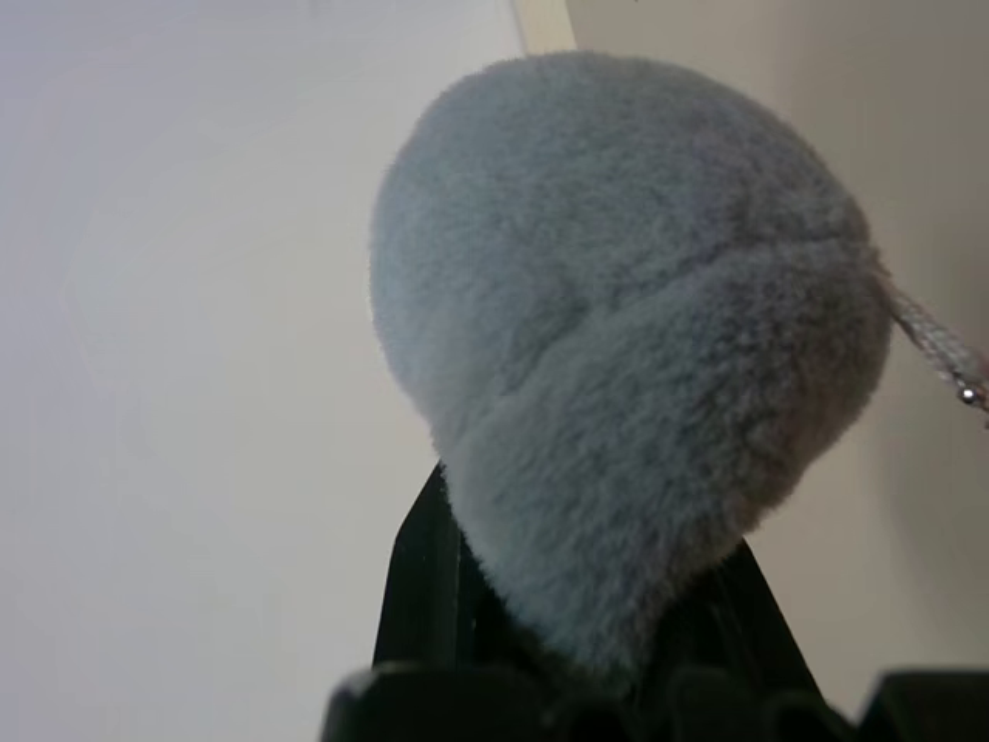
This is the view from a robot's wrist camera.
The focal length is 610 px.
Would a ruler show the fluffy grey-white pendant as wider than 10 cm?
no
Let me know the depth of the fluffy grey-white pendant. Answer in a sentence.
In camera coordinates, the fluffy grey-white pendant has a depth of 5.7 cm.
